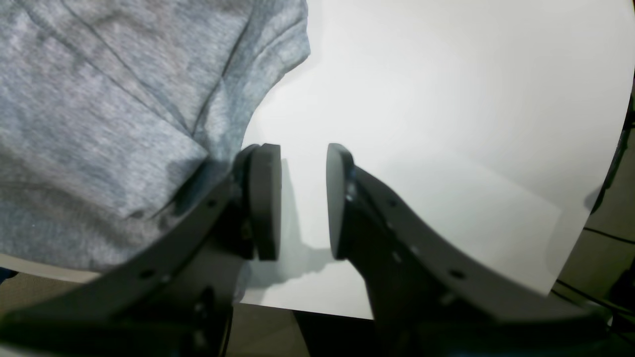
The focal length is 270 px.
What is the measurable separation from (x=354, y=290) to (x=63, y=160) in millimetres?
218

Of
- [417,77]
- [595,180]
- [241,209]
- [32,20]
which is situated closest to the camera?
[241,209]

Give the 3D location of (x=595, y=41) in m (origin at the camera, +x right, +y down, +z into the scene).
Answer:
(0.231, -0.114, 0.221)

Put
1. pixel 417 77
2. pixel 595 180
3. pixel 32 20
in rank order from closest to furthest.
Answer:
pixel 32 20 → pixel 417 77 → pixel 595 180

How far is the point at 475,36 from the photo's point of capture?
0.642 ft

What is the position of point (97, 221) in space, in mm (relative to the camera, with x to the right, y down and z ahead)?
(-135, 26, 166)

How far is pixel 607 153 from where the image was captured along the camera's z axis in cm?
26.2

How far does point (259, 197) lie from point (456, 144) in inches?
7.40

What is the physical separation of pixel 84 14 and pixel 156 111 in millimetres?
56

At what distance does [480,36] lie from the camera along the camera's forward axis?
0.646 feet

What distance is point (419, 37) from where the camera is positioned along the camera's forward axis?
18.6 centimetres

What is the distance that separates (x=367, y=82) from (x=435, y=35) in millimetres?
59

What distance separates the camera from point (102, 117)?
14.9 centimetres

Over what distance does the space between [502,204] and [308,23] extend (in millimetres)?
227

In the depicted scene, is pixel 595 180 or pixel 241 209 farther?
pixel 595 180

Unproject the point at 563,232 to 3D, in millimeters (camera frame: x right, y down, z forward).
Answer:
(256, 56, 280)

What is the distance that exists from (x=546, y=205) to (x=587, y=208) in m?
0.059

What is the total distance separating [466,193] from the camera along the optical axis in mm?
235

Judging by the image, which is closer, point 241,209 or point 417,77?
point 241,209

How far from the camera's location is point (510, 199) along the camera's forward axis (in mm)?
250

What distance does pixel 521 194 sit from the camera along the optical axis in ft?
0.824

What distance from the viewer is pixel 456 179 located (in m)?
0.228
